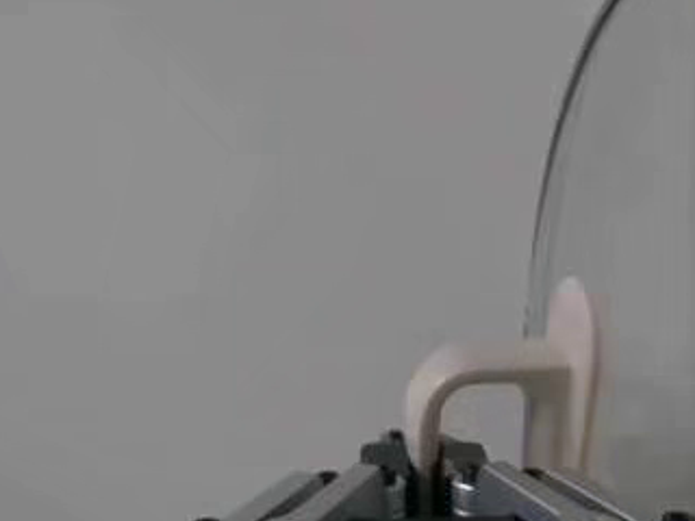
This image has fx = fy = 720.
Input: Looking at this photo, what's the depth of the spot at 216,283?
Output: 63.0 centimeters
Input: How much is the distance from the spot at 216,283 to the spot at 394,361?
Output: 17.1 centimeters
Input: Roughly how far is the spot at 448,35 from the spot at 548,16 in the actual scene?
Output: 7.9 centimeters
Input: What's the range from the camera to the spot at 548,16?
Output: 55.7 centimeters
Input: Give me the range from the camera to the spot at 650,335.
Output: 61.1 centimeters
